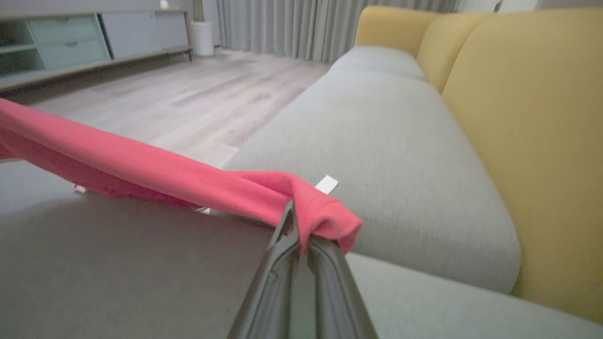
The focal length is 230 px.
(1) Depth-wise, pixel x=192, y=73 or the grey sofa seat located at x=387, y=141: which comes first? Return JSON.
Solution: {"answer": "grey sofa seat located at x=387, y=141"}
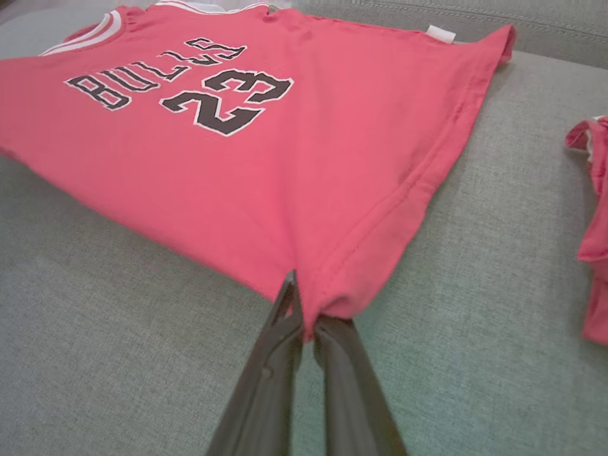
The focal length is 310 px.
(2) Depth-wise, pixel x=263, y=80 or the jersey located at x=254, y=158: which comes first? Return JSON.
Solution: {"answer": "jersey located at x=254, y=158"}
